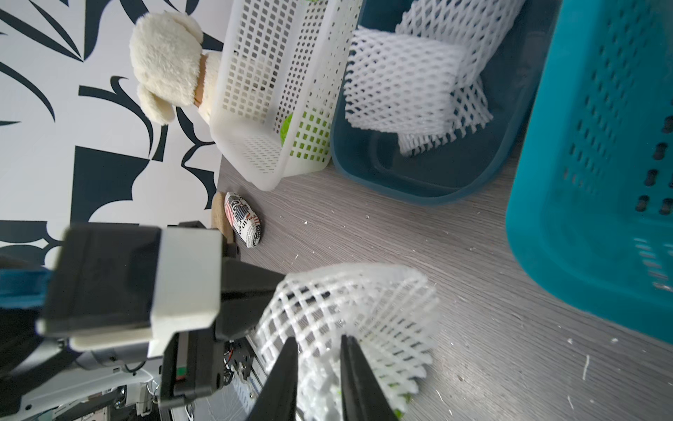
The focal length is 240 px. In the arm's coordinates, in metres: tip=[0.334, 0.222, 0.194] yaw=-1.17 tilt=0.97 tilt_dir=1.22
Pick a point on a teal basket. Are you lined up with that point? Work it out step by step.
Teal basket: at (566, 233)
Spot straight below the gripper: (330, 345)
Error right in the picture ≈ 0.069 m
Error up in the picture ≈ 0.046 m
Picture right, in the arm's axes = (cos(yaw), sin(yaw)) = (cos(-1.17), sin(-1.17)) = (0.390, -0.921)
Picture up, in the arm's axes = (-sin(yaw), cos(yaw)) = (0.921, 0.390)
Move = error right × picture right + error up × picture up = 0.069 × (0.390, -0.921) + 0.046 × (0.921, 0.390) = (0.069, -0.046) m
New position = tip + move = (0.334, 0.222) + (0.069, -0.046) = (0.403, 0.176) m
Length of the move = √(0.069² + (-0.046)²) = 0.083 m
Lined up (within 0.02 m)? 0.083 ≥ 0.02, so no
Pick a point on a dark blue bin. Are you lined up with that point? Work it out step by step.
Dark blue bin: at (435, 177)
Spot straight below the gripper: (330, 345)
Error right in the picture ≈ -0.021 m (measured in the arm's xy plane; from this camera angle, the point appears right of the landing spot)
Error up in the picture ≈ 0.104 m
Picture right, in the arm's axes = (cos(yaw), sin(yaw)) = (cos(-1.17), sin(-1.17)) = (0.390, -0.921)
Picture up, in the arm's axes = (-sin(yaw), cos(yaw)) = (0.921, 0.390)
Move = error right × picture right + error up × picture up = -0.021 × (0.390, -0.921) + 0.104 × (0.921, 0.390) = (0.088, 0.060) m
New position = tip + move = (0.334, 0.222) + (0.088, 0.060) = (0.422, 0.282) m
Length of the move = √(0.088² + 0.060²) = 0.107 m
Lined up (within 0.02 m)? 0.107 ≥ 0.02, so no
